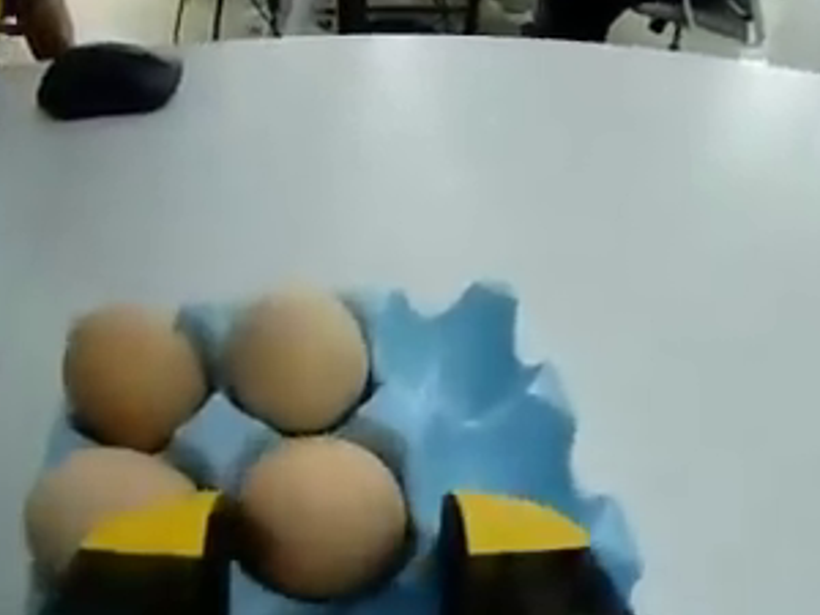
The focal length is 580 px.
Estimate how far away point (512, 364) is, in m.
0.169
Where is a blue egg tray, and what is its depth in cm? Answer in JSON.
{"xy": [446, 414], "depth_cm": 15.7}
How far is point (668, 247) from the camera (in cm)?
25.1
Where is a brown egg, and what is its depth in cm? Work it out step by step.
Position in the image: (293, 353)
Edges: (225, 362), (367, 362)
Size in the image = 367 − 225 = 142 px
Actual size ≈ 3.9 cm
Distance from the camera = focal length × actual size / size in the image = 580 × 3.9 / 142 = 15.9 cm
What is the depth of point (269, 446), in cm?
14.1
